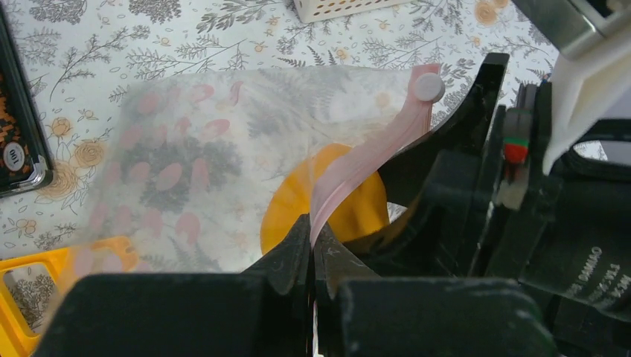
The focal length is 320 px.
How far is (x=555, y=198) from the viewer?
0.327 feet

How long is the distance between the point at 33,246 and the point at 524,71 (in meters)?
0.68

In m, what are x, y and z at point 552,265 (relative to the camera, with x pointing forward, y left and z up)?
(0.113, -0.084, -0.030)

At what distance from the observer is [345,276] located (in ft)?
0.26

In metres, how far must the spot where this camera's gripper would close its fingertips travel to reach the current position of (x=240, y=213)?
0.24

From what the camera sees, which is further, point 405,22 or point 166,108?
point 405,22

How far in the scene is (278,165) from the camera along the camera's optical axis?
1.274 ft

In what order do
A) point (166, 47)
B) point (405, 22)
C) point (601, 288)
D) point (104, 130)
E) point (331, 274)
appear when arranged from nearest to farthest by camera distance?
point (331, 274) → point (601, 288) → point (104, 130) → point (166, 47) → point (405, 22)

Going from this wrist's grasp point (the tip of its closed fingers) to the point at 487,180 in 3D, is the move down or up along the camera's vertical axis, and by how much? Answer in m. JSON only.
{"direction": "up", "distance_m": 0.019}

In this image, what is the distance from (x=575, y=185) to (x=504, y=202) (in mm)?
30

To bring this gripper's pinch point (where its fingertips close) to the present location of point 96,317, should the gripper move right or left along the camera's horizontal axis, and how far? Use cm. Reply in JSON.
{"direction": "left", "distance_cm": 2.0}

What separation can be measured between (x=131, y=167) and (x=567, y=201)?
0.38 meters

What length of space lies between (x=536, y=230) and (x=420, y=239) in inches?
1.51

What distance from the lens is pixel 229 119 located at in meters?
0.38

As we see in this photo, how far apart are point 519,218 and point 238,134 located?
32.6 centimetres

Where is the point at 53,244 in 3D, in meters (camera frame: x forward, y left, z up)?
(0.324, 0.270, -0.064)

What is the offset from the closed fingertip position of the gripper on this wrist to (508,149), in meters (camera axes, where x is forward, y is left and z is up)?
(-0.041, -0.067, 0.030)

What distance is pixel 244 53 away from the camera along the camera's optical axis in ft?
1.28

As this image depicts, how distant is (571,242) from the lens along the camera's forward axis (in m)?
0.11

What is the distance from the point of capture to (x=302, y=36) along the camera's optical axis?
1.349ft

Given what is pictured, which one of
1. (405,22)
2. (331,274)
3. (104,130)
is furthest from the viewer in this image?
(405,22)

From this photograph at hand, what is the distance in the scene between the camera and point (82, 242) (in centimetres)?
33.0

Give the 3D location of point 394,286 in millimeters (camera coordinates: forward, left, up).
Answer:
(34, -8, -11)

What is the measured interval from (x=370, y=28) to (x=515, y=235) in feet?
1.31

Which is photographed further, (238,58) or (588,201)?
(238,58)

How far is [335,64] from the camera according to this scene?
41.9 cm

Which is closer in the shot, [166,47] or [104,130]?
[104,130]
